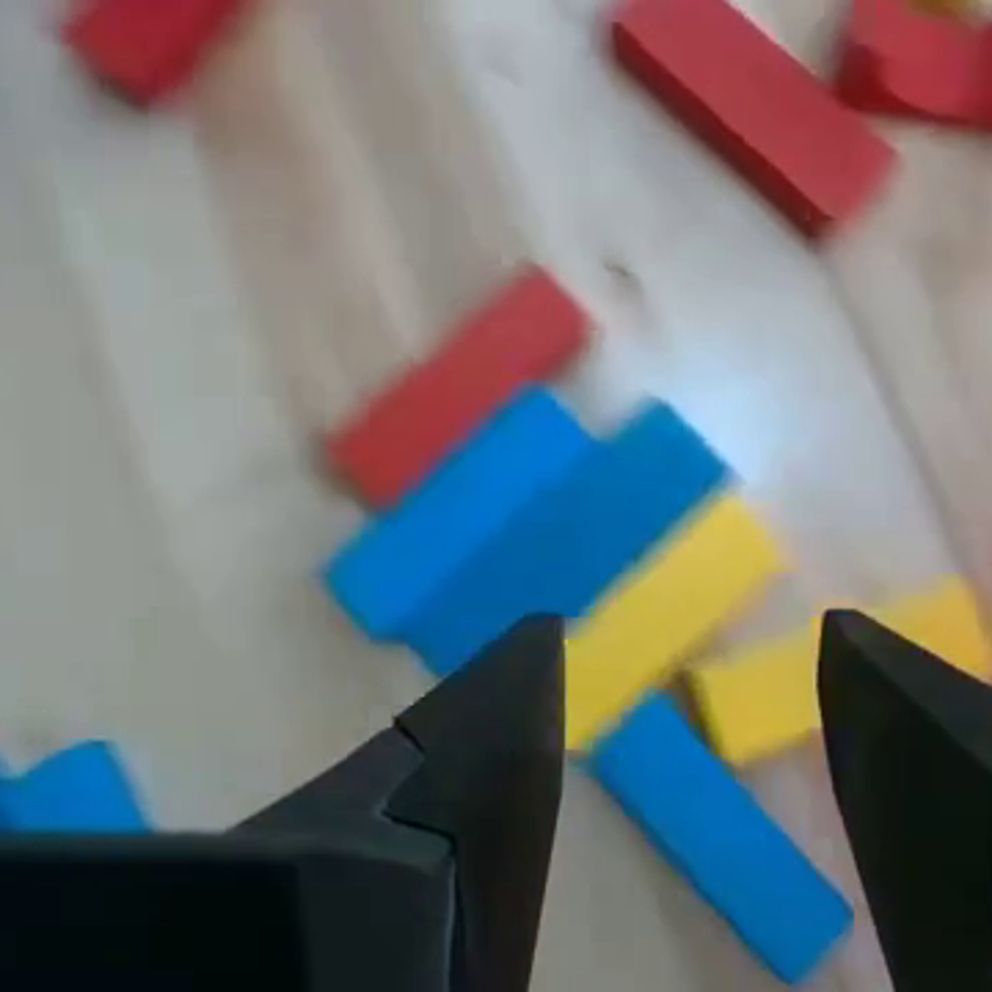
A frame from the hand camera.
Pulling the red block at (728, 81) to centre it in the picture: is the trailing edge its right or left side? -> Right
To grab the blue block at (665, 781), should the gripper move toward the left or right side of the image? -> Right
